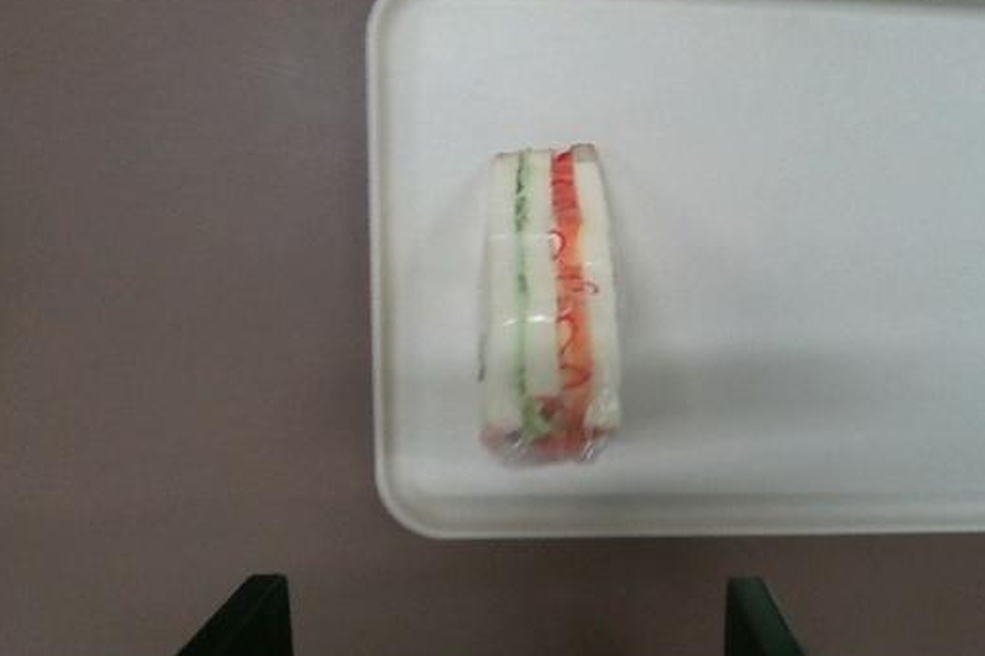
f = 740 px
Query: If I'm the end effector, what's the offset to the sandwich from my fingertips?
Result: right: 0.2 inches; up: 1.9 inches; forward: 5.2 inches
Query: If I'm the end effector, what's the offset to the cream tray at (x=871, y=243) from my fingertips?
Result: right: 6.4 inches; up: 2.7 inches; forward: 8.4 inches
